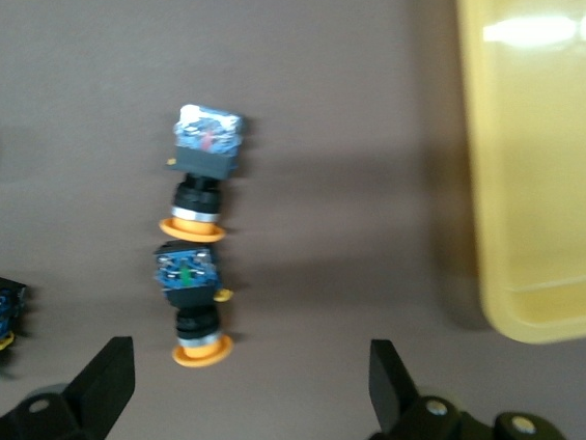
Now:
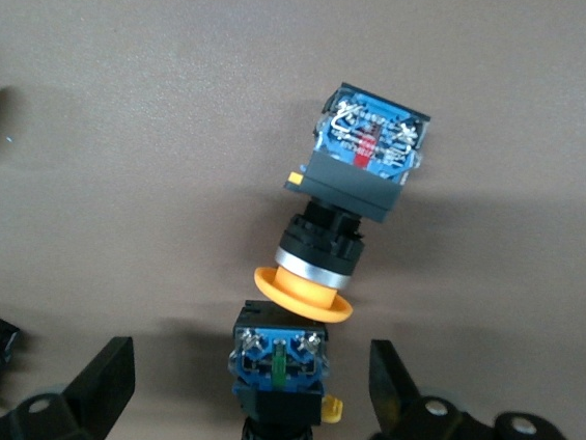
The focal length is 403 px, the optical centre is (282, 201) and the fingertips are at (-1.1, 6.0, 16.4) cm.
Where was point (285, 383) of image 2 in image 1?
[190, 282]
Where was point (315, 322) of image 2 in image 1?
[203, 243]
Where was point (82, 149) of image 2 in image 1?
[42, 163]
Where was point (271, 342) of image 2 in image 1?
[178, 260]
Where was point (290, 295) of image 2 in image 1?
[185, 231]
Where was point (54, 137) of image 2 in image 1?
[22, 158]
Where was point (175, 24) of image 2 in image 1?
[85, 74]
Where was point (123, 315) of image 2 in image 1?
[91, 264]
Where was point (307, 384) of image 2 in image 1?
[203, 281]
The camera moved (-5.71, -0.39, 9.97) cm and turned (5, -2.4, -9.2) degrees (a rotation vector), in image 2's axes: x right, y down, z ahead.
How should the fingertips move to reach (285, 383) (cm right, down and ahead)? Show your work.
Same point in image 1: (190, 282)
Lens distortion: small
Without the rotation = (190, 282) rotated by (-5, 2.4, 9.2) degrees = (191, 304)
Disparity in x = 191 - 285 = -94 px
Pixels from centre = 191 - 282 = -91 px
Depth = (focal length × move right - pixels from centre × move ahead) / disparity = (403 × (-5.71) - (-91) × 9.97) / (-94) = (-2301.13 - (-907.27)) / (-94) = -1393.86 / (-94) = 14.8 cm
Right of the camera = (x - centre x) × depth / focal length = (285 - 282) × 14.8 / 403 = 0.1 cm
Down from the camera = (y - centre y) × depth / focal length = (383 - 201) × 14.8 / 403 = 6.7 cm
From the fingertips = (right, down, depth) - fingertips = (0.1, 6.7, 14.8) - (-1.1, 6.0, 16.4) = (1.2, 0.7, -1.6) cm
Between the fingers? yes
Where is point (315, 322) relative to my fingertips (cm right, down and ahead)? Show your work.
Same point in image 1: (203, 243)
Lens distortion: small
Without the rotation = (203, 243) rotated by (-5, 2.4, 9.2) degrees = (211, 266)
Disparity in x = 211 - 315 = -104 px
Pixels from centre = 211 - 282 = -71 px
Depth = (focal length × move right - pixels from centre × move ahead) / disparity = (403 × (-5.71) - (-71) × 9.97) / (-104) = (-2301.13 - (-707.87)) / (-104) = -1593.26 / (-104) = 15.3 cm
Right of the camera = (x - centre x) × depth / focal length = (315 - 282) × 15.3 / 403 = 1.3 cm
Down from the camera = (y - centre y) × depth / focal length = (322 - 201) × 15.3 / 403 = 4.6 cm
From the fingertips = (right, down, depth) - fingertips = (1.3, 4.6, 15.3) - (-1.1, 6.0, 16.4) = (2.4, -1.4, -1.1) cm
Between the fingers? maybe
